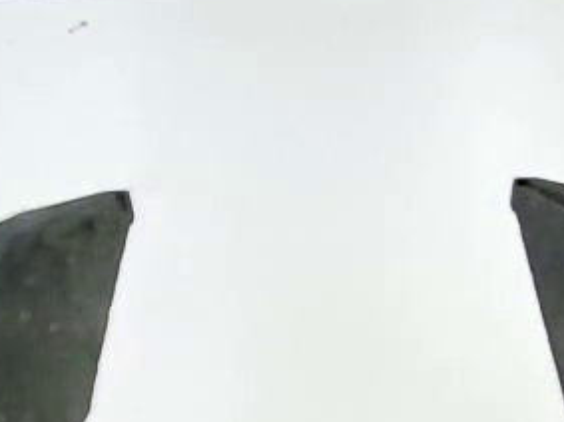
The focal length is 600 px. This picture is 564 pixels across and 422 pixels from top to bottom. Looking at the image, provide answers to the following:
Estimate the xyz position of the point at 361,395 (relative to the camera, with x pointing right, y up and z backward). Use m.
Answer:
(0.028, -0.065, -0.219)

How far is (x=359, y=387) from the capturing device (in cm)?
22.1

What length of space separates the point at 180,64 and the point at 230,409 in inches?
10.48

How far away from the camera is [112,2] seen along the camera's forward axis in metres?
0.491

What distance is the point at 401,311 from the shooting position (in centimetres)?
24.5

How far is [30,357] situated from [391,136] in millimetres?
292

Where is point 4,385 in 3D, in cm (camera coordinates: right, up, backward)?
(-2.9, -1.8, -6.5)

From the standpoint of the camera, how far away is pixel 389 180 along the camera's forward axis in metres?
0.312

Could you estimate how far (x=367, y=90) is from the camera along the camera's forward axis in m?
0.377

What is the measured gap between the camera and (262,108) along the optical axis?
0.369 meters

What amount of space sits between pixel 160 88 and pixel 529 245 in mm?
334

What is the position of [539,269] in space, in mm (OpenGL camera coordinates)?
(39, -9, -92)

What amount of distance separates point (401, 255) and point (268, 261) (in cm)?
6.0

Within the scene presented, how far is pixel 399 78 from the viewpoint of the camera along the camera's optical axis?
0.385 meters

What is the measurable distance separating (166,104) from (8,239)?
0.322 meters

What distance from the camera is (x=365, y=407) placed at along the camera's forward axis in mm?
214

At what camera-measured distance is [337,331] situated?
0.789 feet
